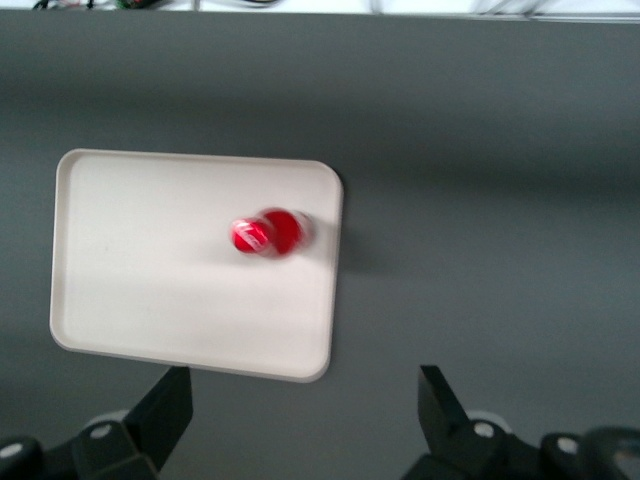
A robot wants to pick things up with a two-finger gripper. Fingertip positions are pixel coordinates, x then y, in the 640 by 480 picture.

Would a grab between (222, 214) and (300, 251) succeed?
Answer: Yes

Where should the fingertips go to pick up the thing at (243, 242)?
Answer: [[268, 206], [269, 268]]

